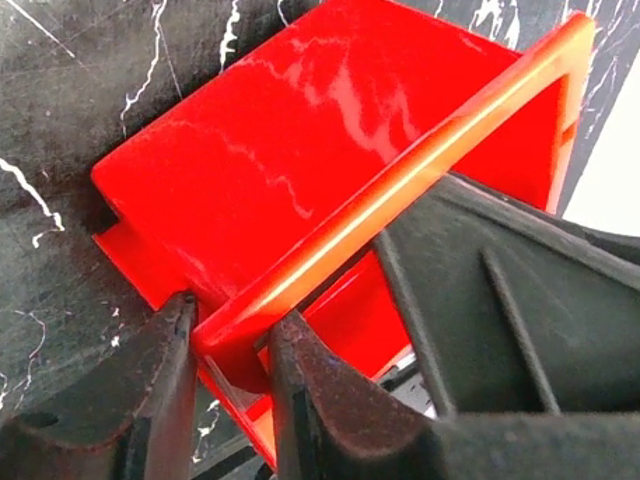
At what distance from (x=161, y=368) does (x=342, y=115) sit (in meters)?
0.088

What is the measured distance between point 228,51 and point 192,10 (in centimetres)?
2.0

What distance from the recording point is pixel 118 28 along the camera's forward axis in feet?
0.497

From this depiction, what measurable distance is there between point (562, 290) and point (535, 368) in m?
0.019

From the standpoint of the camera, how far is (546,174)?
18.5 cm

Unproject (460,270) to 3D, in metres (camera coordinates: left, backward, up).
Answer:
(-0.033, -0.151, -0.007)

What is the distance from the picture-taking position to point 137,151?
16.2 cm

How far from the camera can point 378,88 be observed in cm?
16.1

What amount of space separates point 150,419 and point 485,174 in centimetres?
15.0

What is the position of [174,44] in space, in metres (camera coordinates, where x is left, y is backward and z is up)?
(0.041, -0.167, 0.056)

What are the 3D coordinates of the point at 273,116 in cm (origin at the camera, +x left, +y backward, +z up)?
(1.3, -16.3, 3.3)

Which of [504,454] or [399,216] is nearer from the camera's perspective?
[504,454]

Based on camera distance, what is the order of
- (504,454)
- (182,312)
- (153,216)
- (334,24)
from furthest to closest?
(334,24) > (153,216) > (182,312) > (504,454)

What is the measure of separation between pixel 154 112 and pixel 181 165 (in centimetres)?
2.6

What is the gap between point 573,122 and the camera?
0.173 meters

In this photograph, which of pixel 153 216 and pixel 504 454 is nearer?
pixel 504 454

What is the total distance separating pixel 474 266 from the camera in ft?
0.495

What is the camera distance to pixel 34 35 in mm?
136

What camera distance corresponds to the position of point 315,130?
0.157 metres

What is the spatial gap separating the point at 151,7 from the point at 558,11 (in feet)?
0.863

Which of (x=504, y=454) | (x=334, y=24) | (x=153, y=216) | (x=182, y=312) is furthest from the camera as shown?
(x=334, y=24)

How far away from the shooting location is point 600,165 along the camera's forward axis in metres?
0.551

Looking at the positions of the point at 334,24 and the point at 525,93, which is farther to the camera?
the point at 334,24
